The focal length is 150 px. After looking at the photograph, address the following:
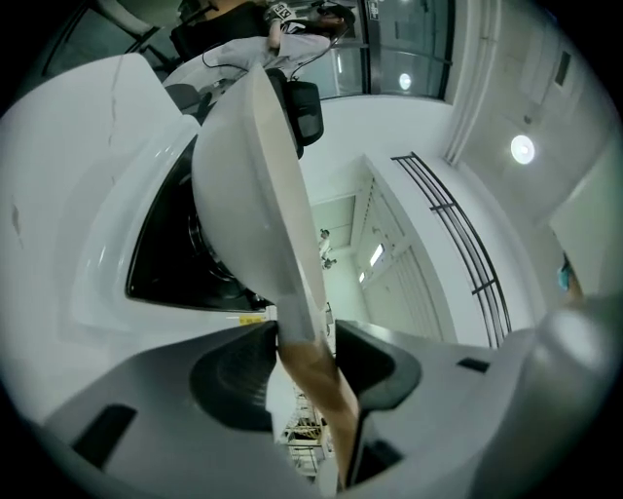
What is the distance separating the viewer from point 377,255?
3319 millimetres

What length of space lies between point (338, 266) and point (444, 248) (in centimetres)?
517.3

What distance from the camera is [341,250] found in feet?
21.283

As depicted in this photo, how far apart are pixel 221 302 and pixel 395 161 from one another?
3.711m

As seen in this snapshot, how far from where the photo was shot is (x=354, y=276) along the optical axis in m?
6.375

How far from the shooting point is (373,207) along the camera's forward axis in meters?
3.576

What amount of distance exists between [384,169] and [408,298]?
2.661 meters

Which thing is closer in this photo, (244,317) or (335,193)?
(244,317)

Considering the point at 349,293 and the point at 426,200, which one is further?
the point at 349,293

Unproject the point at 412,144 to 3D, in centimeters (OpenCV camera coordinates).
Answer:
(225.3, -229.7, 242.2)

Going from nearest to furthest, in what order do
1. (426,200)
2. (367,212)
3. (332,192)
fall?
(426,200) < (332,192) < (367,212)

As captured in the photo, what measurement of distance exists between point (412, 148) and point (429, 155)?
2.278 feet

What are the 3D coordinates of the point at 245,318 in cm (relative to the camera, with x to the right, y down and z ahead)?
(-8.9, 9.6, 18.4)

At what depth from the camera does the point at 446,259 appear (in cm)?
155.1

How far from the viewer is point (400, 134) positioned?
7.297 ft

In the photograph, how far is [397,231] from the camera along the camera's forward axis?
103.83 inches

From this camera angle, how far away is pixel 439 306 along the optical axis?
1551 mm
